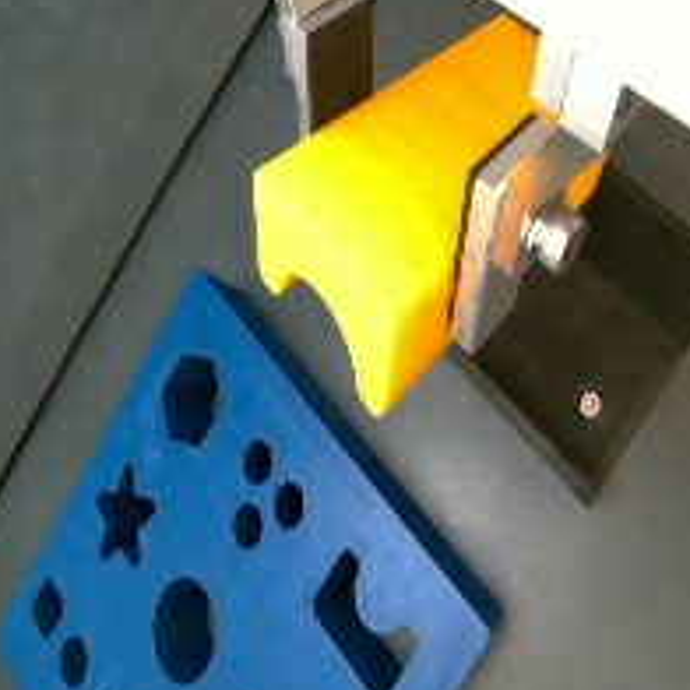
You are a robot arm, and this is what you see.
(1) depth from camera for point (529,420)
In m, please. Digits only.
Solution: 0.244
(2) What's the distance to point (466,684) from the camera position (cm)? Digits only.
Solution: 29.3
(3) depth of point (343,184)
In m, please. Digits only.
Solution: 0.135
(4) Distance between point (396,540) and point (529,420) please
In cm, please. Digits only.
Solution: 7.8
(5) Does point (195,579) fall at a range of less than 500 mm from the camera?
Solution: yes
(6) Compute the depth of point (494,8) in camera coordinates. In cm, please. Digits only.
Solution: 34.0
